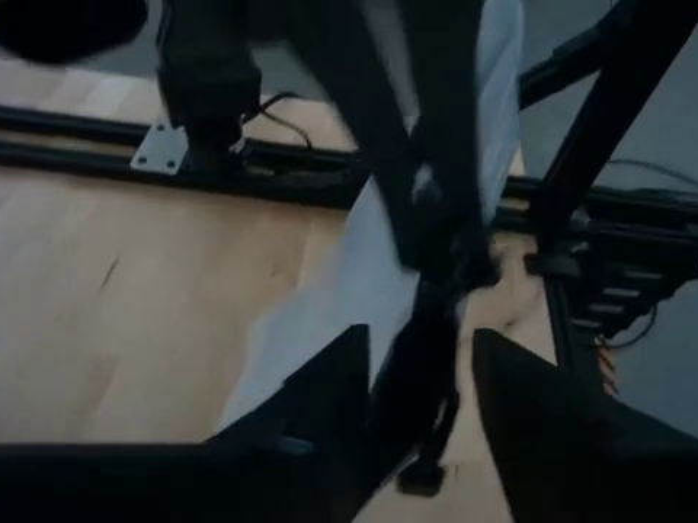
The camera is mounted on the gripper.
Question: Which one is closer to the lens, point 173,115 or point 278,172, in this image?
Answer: point 173,115

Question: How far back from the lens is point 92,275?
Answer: 44.7 centimeters

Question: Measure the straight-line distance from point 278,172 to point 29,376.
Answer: 29.5 centimeters

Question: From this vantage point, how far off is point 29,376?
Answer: 38.6 centimeters

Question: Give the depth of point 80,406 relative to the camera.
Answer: 37.4 centimeters

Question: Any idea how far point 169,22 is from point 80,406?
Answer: 31.6 centimeters

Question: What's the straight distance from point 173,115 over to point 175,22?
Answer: 7.6 centimeters

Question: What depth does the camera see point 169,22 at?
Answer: 40.1 centimeters

